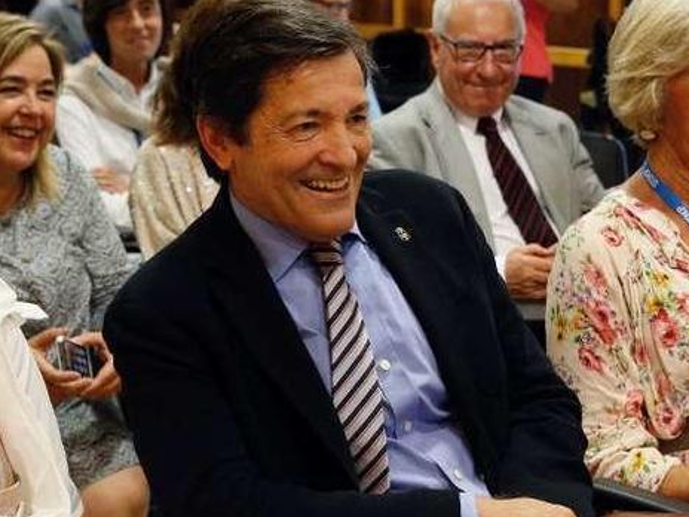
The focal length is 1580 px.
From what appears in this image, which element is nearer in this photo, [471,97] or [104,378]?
[104,378]

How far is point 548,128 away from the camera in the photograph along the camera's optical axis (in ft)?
13.7

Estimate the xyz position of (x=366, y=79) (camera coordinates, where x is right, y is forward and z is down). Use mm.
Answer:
(29, 2161, -243)

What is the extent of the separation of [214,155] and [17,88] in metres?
1.20

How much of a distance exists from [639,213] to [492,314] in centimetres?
42

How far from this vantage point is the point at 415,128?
3937 mm

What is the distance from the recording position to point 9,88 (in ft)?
10.5

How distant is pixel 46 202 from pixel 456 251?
1188 millimetres

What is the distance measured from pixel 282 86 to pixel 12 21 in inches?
55.5

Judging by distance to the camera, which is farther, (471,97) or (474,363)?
(471,97)

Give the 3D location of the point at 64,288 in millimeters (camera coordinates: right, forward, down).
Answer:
(-545, 3075, 59)

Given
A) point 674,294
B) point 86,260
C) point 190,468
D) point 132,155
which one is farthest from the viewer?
point 132,155

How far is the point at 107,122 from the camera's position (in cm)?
481

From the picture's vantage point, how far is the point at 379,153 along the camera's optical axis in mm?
3883

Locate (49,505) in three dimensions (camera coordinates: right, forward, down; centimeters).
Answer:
(-37, 195, 31)

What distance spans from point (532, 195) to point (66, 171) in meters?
1.31

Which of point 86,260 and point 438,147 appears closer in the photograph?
point 86,260

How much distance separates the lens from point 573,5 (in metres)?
6.03

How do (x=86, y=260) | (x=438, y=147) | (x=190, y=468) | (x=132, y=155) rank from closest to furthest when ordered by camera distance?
1. (x=190, y=468)
2. (x=86, y=260)
3. (x=438, y=147)
4. (x=132, y=155)

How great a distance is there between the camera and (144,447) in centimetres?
202

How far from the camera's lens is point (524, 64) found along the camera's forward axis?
5.83 metres

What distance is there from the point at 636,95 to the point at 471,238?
0.51 m

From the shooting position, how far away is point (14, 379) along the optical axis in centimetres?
197
